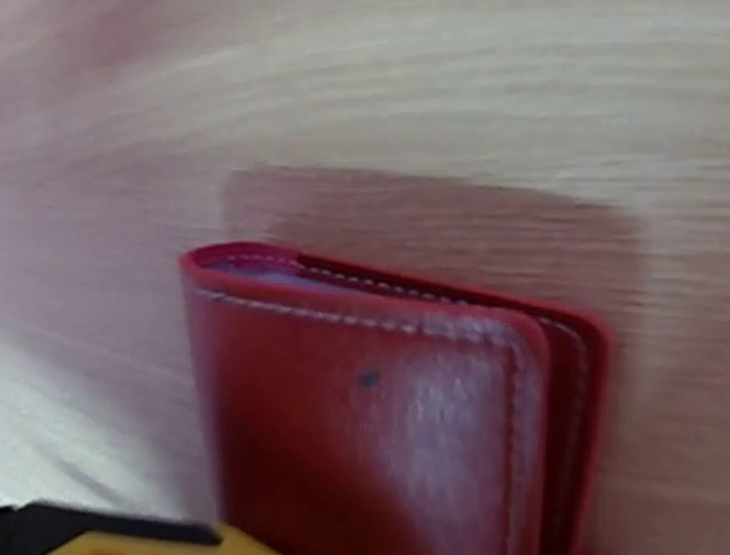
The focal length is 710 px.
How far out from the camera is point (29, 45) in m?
0.180

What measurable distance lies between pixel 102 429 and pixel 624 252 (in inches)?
6.22

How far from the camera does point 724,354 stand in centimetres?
8.5

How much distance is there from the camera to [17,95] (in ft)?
0.619

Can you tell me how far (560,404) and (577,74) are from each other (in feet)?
0.150

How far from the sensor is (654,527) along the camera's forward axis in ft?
0.315

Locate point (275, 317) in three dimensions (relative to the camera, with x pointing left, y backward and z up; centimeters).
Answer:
(1.4, -11.1, -0.6)

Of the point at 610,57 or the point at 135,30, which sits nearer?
the point at 610,57

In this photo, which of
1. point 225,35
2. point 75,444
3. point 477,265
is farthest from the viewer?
point 75,444

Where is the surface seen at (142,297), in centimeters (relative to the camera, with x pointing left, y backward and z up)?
(5.4, -16.3, -0.4)

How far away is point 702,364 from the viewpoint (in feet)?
0.287

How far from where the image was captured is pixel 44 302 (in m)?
0.199

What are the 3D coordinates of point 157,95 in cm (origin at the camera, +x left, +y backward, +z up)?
(4.6, -14.5, 4.0)

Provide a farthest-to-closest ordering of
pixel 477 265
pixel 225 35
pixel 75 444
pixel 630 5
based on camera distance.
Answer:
pixel 75 444, pixel 225 35, pixel 477 265, pixel 630 5

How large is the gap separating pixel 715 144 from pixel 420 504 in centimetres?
6.7

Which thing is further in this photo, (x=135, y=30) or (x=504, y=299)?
(x=135, y=30)

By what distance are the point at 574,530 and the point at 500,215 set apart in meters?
0.048

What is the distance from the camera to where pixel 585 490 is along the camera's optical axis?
0.096 m

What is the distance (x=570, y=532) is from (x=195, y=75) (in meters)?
0.110

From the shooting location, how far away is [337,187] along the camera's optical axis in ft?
0.392

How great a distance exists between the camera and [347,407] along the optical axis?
0.106 metres

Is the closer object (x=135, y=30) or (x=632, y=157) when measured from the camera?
(x=632, y=157)

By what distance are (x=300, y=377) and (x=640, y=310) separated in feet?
0.174
